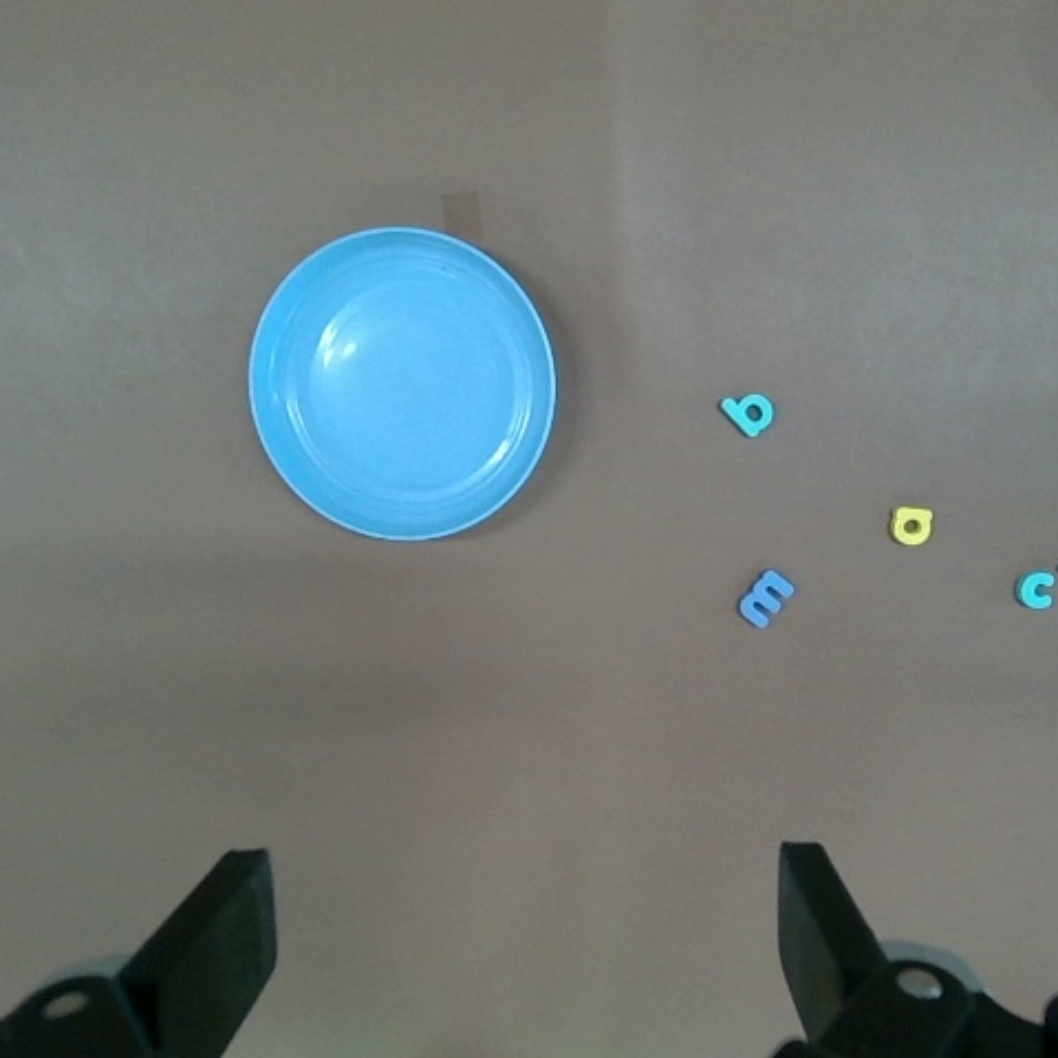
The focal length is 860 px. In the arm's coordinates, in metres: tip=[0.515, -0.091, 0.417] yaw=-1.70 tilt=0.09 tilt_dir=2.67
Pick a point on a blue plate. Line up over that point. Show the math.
Blue plate: at (404, 384)
Going straight down, the gripper lands at: (588, 521)
Offset right in the image: about -0.121 m
Offset up in the image: about 0.093 m
Image right, in the arm's axes = (cos(yaw), sin(yaw)) = (cos(-1.70), sin(-1.70)) = (-0.129, -0.992)
Image up, in the arm's axes = (-sin(yaw), cos(yaw)) = (0.992, -0.129)
Move = offset right * image right + offset up * image up = -0.121 * (-0.129, -0.992) + 0.093 * (0.992, -0.129) = (0.108, 0.108) m
Goal = tip + move = (0.515, -0.091) + (0.108, 0.108) = (0.623, 0.017) m
Distance to move = sqrt(0.108^2 + 0.108^2) = 0.153 m
Already lined up (within 0.02 m)? 0.153 >= 0.02, so no
